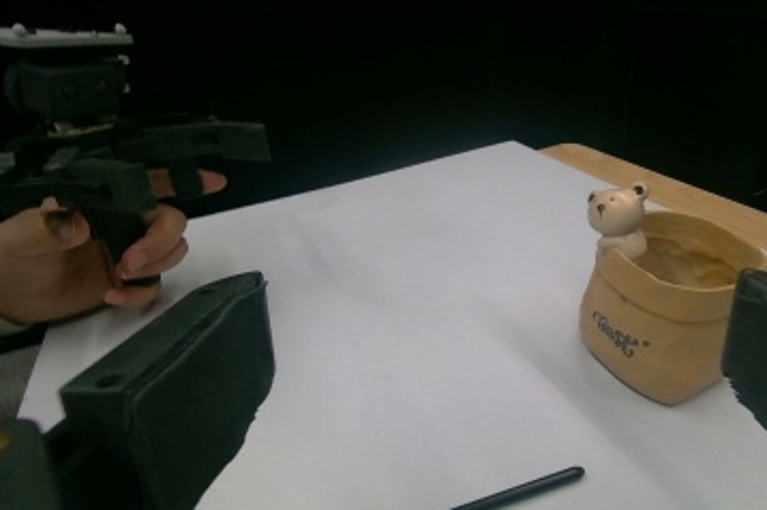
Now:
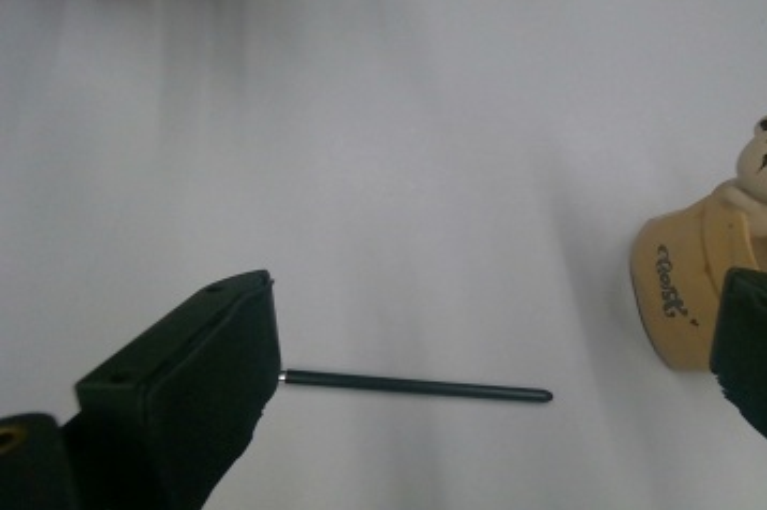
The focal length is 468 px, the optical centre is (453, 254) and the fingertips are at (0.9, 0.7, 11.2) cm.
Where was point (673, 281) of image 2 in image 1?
[614, 327]
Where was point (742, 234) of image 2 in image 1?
[623, 260]
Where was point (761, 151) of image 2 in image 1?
[594, 206]
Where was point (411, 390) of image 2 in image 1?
out of view
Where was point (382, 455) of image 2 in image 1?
out of view
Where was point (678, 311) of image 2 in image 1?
[632, 346]
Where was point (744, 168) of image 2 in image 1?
[594, 222]
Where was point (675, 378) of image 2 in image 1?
[677, 412]
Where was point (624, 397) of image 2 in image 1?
[646, 445]
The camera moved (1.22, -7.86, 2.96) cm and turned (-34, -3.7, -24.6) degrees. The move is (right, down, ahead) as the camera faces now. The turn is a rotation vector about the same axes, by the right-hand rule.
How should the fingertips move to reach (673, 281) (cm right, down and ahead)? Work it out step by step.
In image 1: (614, 327)
Lens distortion: small
Without the rotation = (614, 327) rotated by (34, 3.7, 24.6) degrees = (670, 119)
Shift in y = 119 - 281 = -162 px
Pixels from centre = 119 - 254 = -135 px
Depth = (focal length * move down - pixels from centre * move ahead) / shift = (468 * (-7.86) - (-135) * 2.96) / (-162) = (-3678.48 - (-399.6)) / (-162) = -3278.88 / (-162) = 20.2 cm
Right of the camera = (x - centre x) * depth / focal length = (673 - 453) * 20.2 / 468 = 9.5 cm
Down from the camera = (y - centre y) * depth / focal length = (281 - 254) * 20.2 / 468 = 1.2 cm
Offset = (right, down, depth) - fingertips = (9.5, 1.2, 20.2) - (0.9, 0.7, 11.2) = (8.6, 0.5, 9.0) cm
Between the fingers? no
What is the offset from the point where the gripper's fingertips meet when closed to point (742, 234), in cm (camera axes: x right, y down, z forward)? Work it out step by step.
In image 1: (623, 260)
Lens distortion: small
Without the rotation = (623, 260) rotated by (34, 3.7, 24.6) degrees = (729, 53)
Shift in y = 53 - 234 = -181 px
Pixels from centre = 53 - 254 = -201 px
Depth = (focal length * move down - pixels from centre * move ahead) / shift = (468 * (-7.86) - (-201) * 2.96) / (-181) = (-3678.48 - (-594.96)) / (-181) = -3083.52 / (-181) = 17.0 cm
Right of the camera = (x - centre x) * depth / focal length = (742 - 453) * 17.0 / 468 = 10.5 cm
Down from the camera = (y - centre y) * depth / focal length = (234 - 254) * 17.0 / 468 = -0.7 cm
Offset = (right, down, depth) - fingertips = (10.5, -0.7, 17.0) - (0.9, 0.7, 11.2) = (9.6, -1.4, 5.8) cm
Between the fingers? no
